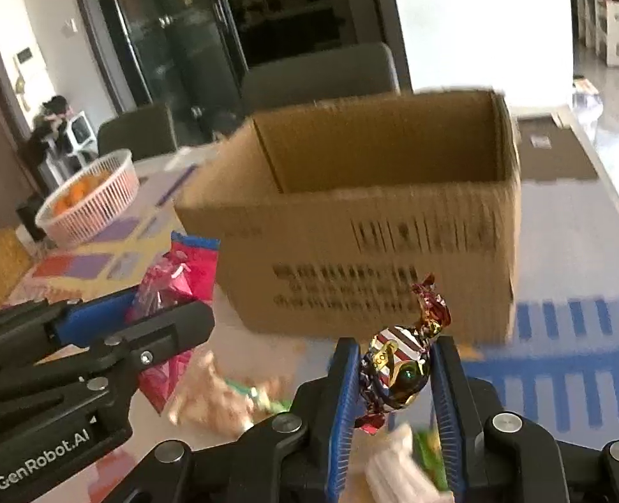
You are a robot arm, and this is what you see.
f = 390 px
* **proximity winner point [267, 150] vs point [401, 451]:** Point [401, 451].
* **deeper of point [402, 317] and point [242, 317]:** Point [242, 317].
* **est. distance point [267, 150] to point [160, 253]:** 25 cm.
